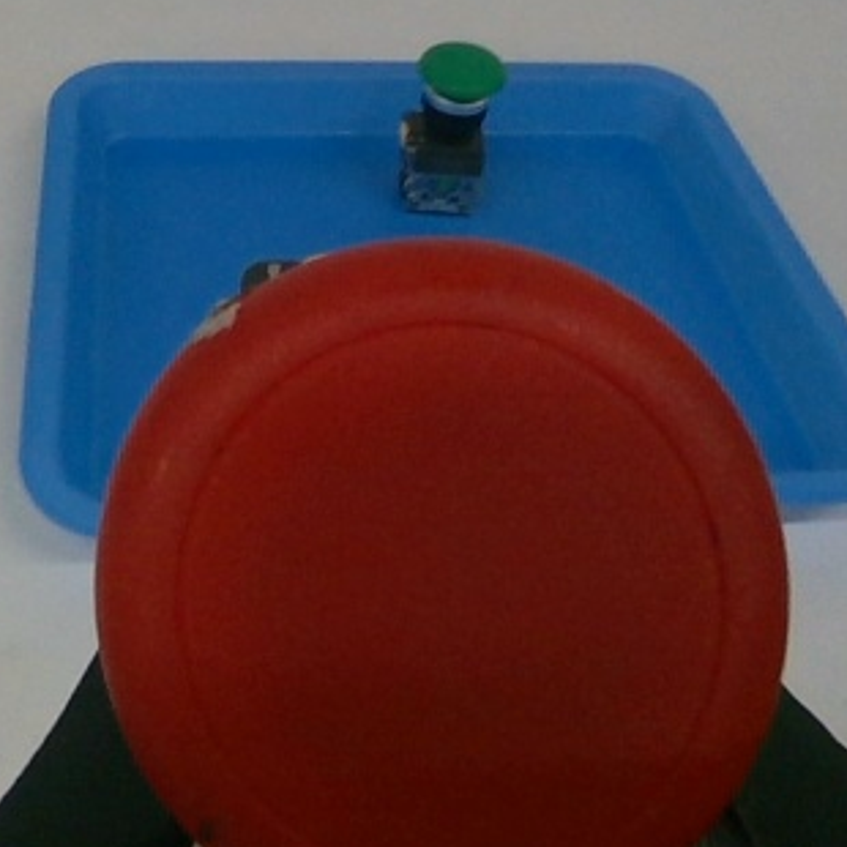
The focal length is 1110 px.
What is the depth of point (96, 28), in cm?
61.4
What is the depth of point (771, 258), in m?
0.481
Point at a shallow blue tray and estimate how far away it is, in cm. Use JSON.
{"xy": [192, 173], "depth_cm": 52.4}
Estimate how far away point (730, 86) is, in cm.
62.0
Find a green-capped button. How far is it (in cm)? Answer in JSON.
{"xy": [460, 72], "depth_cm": 47.4}
